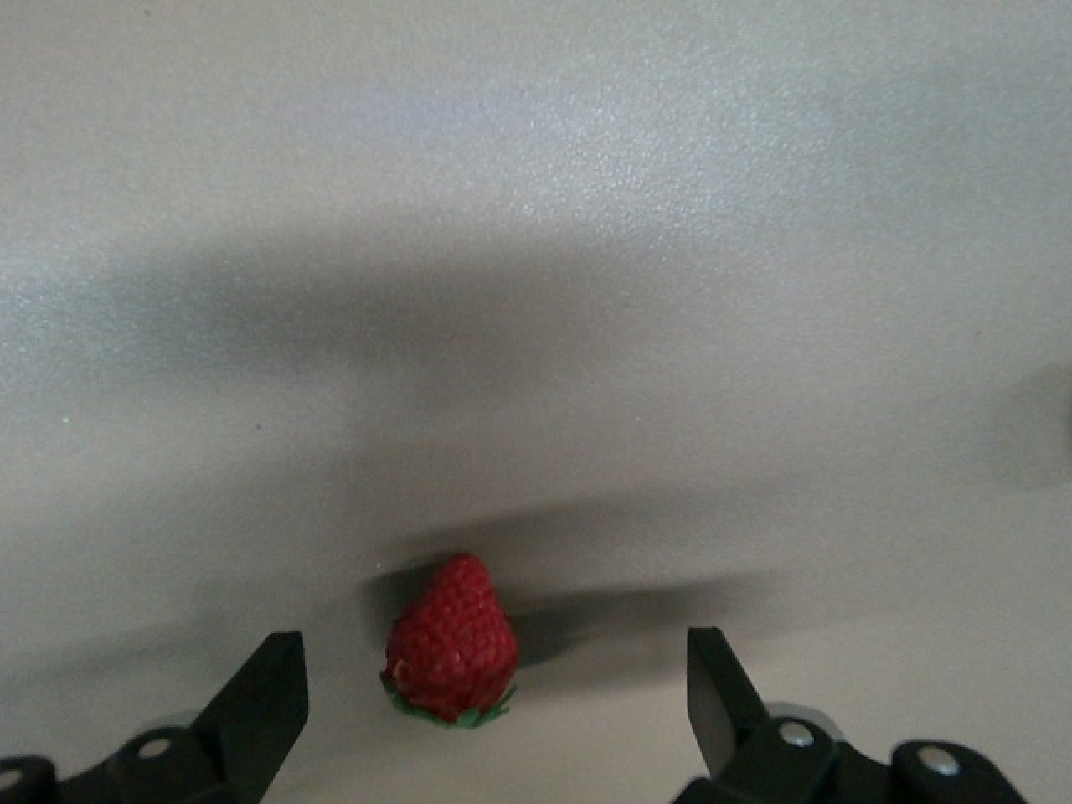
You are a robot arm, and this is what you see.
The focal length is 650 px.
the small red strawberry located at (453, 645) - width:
1.1 inches
